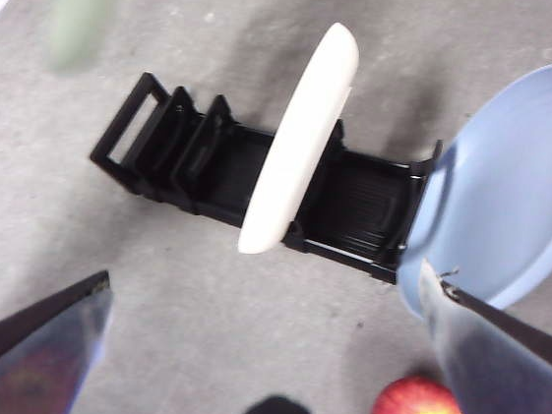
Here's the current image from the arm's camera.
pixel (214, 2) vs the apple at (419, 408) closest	the apple at (419, 408)
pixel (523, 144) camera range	0.331 m
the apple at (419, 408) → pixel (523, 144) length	0.204 m
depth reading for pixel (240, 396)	0.394 m
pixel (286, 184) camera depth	0.287 m
